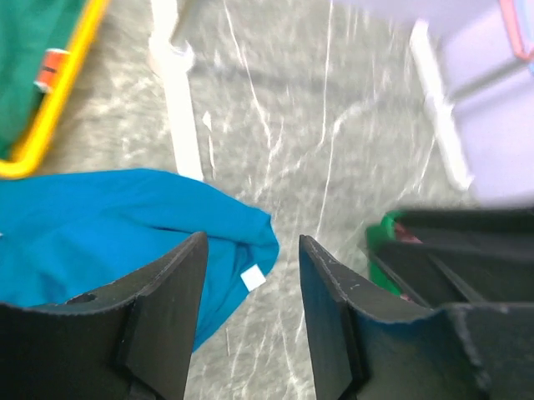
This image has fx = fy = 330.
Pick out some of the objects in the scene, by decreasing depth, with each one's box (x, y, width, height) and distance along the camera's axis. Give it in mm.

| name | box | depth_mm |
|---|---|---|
| white plastic strip | [410, 20, 63, 171] | 688 |
| white plastic strip | [149, 0, 55, 181] | 421 |
| orange and white object | [34, 48, 34, 45] | 322 |
| blue cloth | [0, 169, 279, 180] | 301 |
| yellow-framed green container | [0, 0, 110, 179] | 296 |

